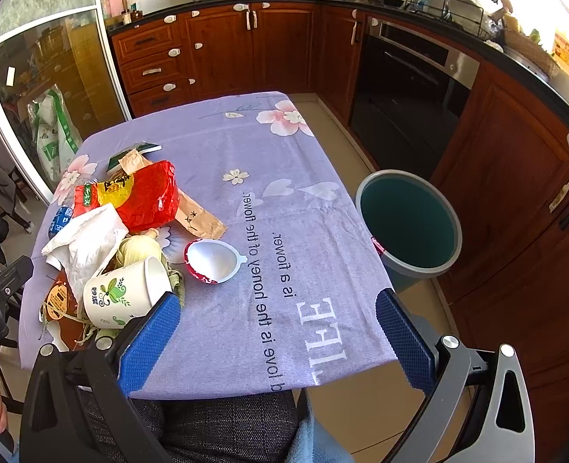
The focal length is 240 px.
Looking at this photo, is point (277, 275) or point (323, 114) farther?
point (323, 114)

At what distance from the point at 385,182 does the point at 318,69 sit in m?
1.208

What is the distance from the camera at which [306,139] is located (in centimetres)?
41.8

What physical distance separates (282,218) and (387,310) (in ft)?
0.747

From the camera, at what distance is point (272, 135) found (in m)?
0.423

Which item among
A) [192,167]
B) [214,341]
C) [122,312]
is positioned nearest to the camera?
[122,312]

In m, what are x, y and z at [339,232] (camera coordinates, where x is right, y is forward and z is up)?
(0.071, 0.302, -0.001)

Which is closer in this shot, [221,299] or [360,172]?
[221,299]

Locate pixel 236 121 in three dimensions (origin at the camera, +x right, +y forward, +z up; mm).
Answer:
(-100, 455, 231)

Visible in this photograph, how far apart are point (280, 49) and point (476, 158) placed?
4.089ft

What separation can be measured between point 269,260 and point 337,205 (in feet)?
0.415

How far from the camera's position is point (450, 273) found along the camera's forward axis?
62.2 centimetres

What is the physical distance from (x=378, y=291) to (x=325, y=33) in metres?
1.424

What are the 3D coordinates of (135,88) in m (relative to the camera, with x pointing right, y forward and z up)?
(-0.916, 1.056, 0.875)

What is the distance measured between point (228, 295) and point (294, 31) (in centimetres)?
147.4

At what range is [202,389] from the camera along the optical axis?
0.186 meters

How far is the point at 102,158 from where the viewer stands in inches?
15.73

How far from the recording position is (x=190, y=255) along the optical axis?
10.12 inches

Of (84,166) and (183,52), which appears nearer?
(84,166)

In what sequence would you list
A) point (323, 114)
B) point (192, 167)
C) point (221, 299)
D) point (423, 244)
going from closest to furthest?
point (221, 299)
point (192, 167)
point (423, 244)
point (323, 114)

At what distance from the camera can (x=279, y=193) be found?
0.337 meters

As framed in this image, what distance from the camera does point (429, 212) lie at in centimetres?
45.4

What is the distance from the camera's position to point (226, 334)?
227 millimetres
